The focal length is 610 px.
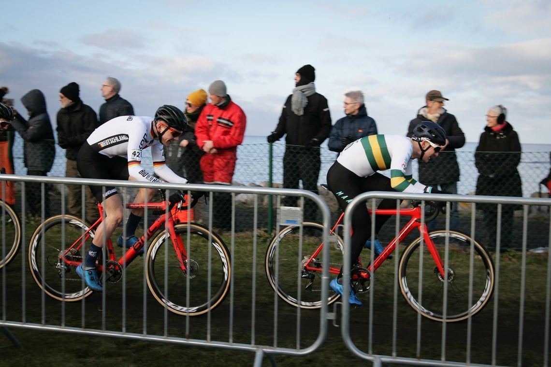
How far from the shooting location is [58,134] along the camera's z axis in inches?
345

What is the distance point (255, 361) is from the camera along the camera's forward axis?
13.0 feet

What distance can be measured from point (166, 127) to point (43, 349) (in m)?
2.09

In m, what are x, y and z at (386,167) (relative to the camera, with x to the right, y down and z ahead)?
(1.02, -0.15, 5.59)

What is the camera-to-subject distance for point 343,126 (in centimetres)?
801

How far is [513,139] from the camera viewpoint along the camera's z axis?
26.0 feet

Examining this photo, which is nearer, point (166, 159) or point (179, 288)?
point (179, 288)

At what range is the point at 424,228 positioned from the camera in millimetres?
5086

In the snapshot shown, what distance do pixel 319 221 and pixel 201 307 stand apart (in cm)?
131

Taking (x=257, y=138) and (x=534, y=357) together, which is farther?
(x=257, y=138)

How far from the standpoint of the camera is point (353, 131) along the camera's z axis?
7953 millimetres

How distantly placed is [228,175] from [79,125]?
2.30m

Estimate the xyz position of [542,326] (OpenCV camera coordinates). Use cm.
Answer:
(233, 125, 531)

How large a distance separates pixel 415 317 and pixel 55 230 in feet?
10.8

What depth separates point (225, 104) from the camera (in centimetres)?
823

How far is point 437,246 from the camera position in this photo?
16.5 ft

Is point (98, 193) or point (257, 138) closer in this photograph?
point (98, 193)

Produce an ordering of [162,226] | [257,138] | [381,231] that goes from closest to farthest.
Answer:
[162,226]
[381,231]
[257,138]

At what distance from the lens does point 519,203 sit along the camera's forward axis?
12.7 feet

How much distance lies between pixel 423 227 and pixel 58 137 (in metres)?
5.79

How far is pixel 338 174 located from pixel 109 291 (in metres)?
2.50

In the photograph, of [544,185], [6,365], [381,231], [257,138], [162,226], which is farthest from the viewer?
[257,138]

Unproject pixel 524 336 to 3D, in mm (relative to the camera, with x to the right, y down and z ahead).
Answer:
(2083, 1286, 5098)
